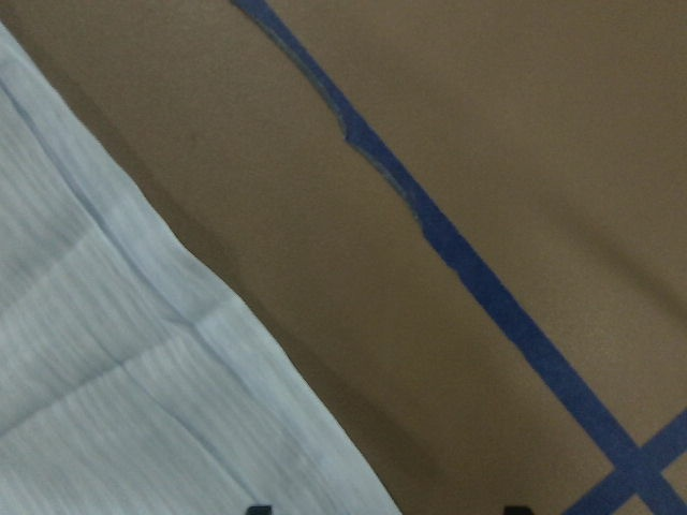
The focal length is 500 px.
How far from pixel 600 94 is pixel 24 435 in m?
0.222

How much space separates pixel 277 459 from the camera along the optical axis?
15.9 centimetres

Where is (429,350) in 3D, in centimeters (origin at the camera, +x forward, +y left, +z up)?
(16.3, -2.8, -3.1)

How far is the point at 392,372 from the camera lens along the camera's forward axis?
16.3 centimetres

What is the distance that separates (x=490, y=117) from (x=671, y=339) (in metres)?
0.094

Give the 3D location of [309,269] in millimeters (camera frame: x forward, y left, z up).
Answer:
(165, 12, -5)

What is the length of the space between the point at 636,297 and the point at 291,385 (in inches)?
4.57

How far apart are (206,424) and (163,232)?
64 mm

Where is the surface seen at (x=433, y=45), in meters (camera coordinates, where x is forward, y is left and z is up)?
(0.168, -0.030, 0.071)

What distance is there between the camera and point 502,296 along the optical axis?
16.3 cm

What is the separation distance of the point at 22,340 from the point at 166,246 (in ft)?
0.189

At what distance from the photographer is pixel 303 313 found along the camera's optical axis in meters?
0.165

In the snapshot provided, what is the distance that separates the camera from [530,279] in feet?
0.536

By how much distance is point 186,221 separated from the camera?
0.549ft

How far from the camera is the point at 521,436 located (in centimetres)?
16.1

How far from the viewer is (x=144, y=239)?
0.163 m

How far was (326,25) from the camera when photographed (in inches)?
6.67

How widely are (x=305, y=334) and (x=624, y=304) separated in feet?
0.344
